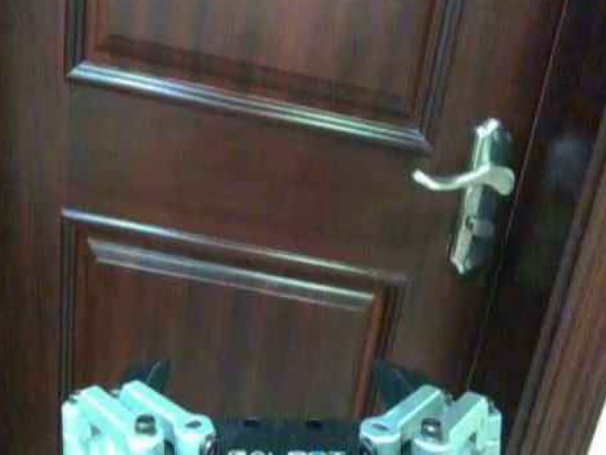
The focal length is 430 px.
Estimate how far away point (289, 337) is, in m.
0.59
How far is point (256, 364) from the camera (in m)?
0.60
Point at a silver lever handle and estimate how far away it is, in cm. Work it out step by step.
Position in the image: (496, 176)
Endpoints: (413, 174), (514, 180)
Apparent span = √((514 − 413)² + (180 − 174)²) = 101 px
Physical span ≈ 11.7 cm
Depth = focal length × physical span / apparent span = 430 × 11.7 / 101 = 49.8 cm
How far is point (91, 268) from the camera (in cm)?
56.5
